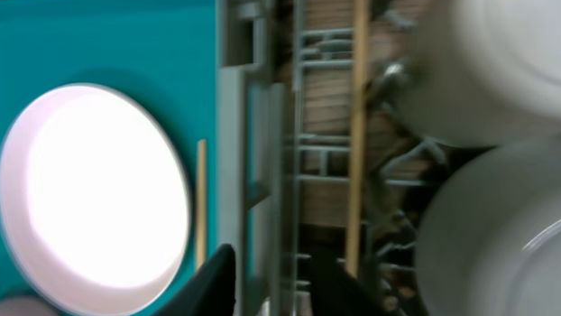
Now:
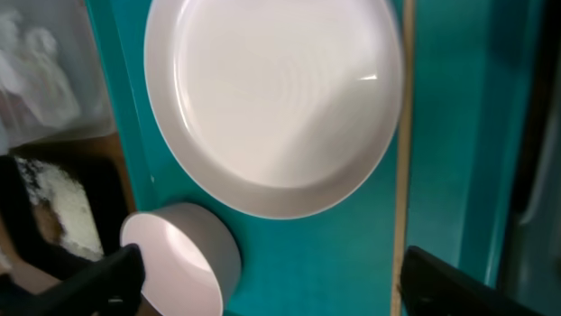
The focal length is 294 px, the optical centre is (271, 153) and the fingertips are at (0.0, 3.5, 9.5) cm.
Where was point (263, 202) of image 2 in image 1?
[97, 302]
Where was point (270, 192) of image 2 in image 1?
[106, 292]
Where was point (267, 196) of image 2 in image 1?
[104, 295]
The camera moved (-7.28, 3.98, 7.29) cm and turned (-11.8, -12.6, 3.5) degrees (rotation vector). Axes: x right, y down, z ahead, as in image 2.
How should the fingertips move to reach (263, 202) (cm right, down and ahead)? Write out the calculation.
Same point in image 1: (97, 302)
Lens distortion: small
Corrected for the turn = (97, 302) rotated by (11.8, 12.6, -3.5) degrees = (191, 229)
Disparity in x = 191 − 263 = -72 px
Pixels from centre = 191 − 271 = -80 px
Depth = (focal length × move right − pixels from centre × move ahead) / disparity = (294 × (-7.28) − (-80) × 7.29) / (-72) = (-2140.32 − (-583.2)) / (-72) = -1557.12 / (-72) = 21.6 cm
Right of the camera = (x − centre x) × depth / focal length = (263 − 271) × 21.6 / 294 = -0.6 cm
Down from the camera = (y − centre y) × depth / focal length = (202 − 153) × 21.6 / 294 = 3.6 cm
From the fingertips = (right, down, depth) − fingertips = (-0.6, 3.6, 21.6) − (0.0, 3.5, 9.5) = (-0.6, 0.1, 12.1) cm
Between the fingers? no
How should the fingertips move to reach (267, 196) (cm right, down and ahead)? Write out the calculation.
Same point in image 1: (104, 295)
Lens distortion: small
Corrected for the turn = (104, 295) rotated by (11.8, 12.6, -3.5) degrees = (195, 224)
Disparity in x = 195 − 267 = -72 px
Pixels from centre = 195 − 271 = -76 px
Depth = (focal length × move right − pixels from centre × move ahead) / disparity = (294 × (-7.28) − (-76) × 7.29) / (-72) = (-2140.32 − (-554.04)) / (-72) = -1586.28 / (-72) = 22.0 cm
Right of the camera = (x − centre x) × depth / focal length = (267 − 271) × 22.0 / 294 = -0.3 cm
Down from the camera = (y − centre y) × depth / focal length = (196 − 153) × 22.0 / 294 = 3.2 cm
From the fingertips = (right, down, depth) − fingertips = (-0.3, 3.2, 22.0) − (0.0, 3.5, 9.5) = (-0.3, -0.3, 12.5) cm
Between the fingers? no
